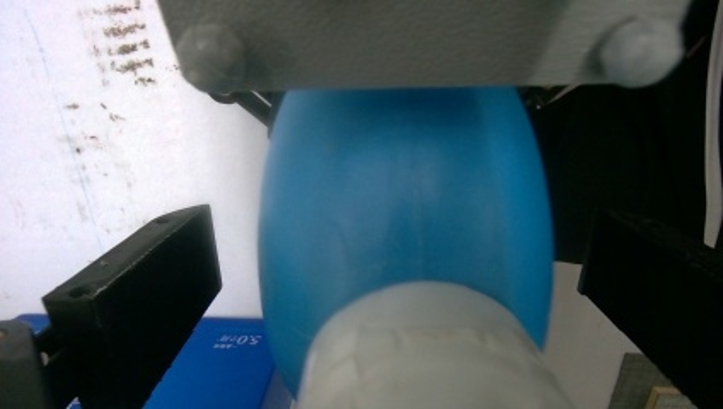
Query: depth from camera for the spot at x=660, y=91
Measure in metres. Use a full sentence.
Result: In camera coordinates, the spot at x=660, y=91 has a depth of 0.326 m.
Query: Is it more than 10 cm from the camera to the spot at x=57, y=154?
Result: yes
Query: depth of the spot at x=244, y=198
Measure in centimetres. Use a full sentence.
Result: The distance from the camera to the spot at x=244, y=198 is 27.5 cm.
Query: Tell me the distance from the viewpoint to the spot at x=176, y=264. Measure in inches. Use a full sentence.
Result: The spot at x=176, y=264 has a depth from the camera of 3.2 in.
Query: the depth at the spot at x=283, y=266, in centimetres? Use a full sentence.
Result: The spot at x=283, y=266 lies at roughly 6.9 cm from the camera.
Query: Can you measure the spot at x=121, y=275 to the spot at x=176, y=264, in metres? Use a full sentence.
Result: Taking depth into account, the spot at x=121, y=275 and the spot at x=176, y=264 are 0.017 m apart.
